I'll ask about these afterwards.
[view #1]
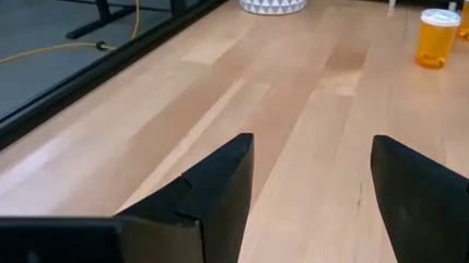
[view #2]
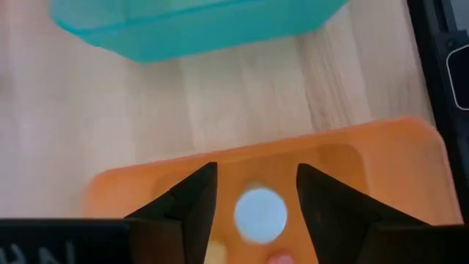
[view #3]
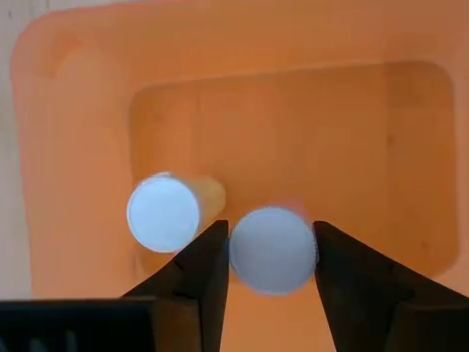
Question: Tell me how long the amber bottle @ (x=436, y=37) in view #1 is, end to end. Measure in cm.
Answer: 7.5 centimetres

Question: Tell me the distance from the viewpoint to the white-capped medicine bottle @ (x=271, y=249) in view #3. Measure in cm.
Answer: 9.3 centimetres

